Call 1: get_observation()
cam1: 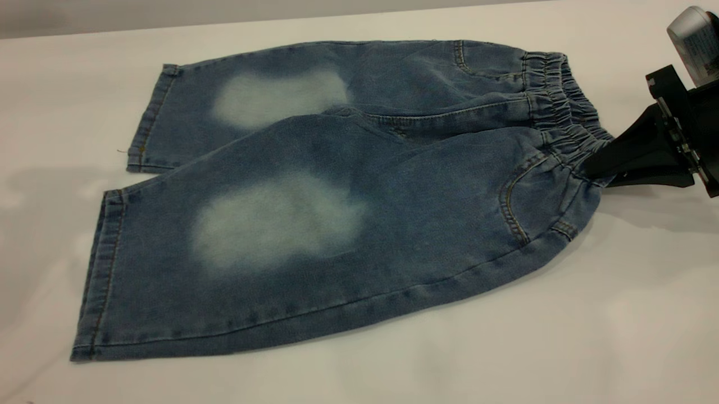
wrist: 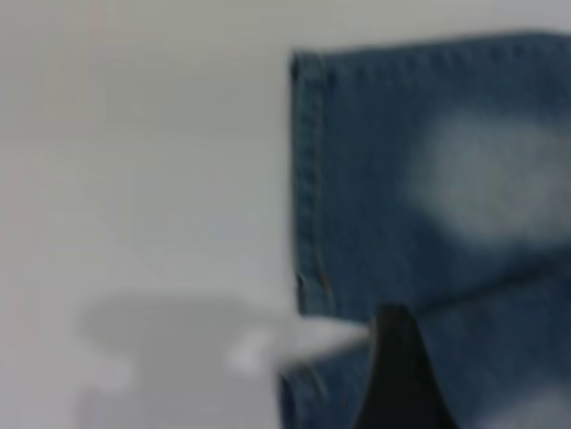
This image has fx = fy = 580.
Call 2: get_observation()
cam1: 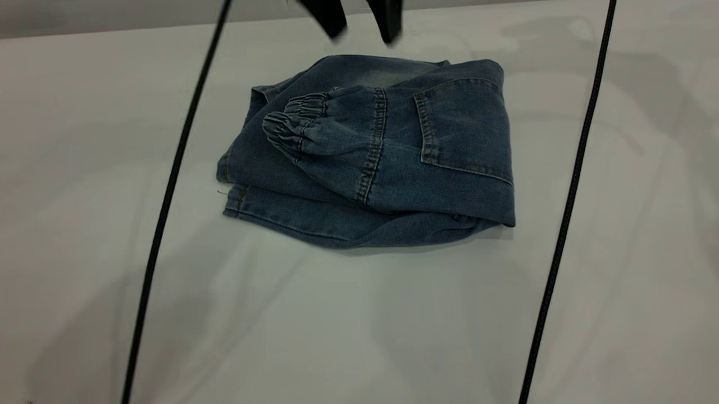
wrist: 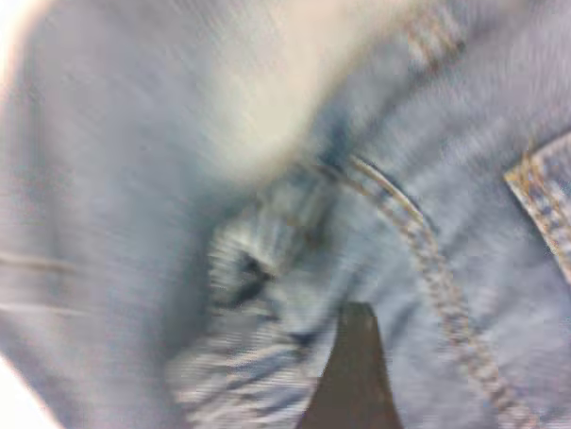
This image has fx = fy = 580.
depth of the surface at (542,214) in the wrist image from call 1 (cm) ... 40.5
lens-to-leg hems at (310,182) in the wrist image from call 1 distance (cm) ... 38.7
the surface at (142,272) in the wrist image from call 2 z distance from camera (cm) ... 21.4
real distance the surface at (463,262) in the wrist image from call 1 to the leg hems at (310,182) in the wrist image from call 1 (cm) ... 11.5
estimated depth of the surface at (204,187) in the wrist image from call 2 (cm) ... 20.5
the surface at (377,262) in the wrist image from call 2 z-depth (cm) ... 20.6
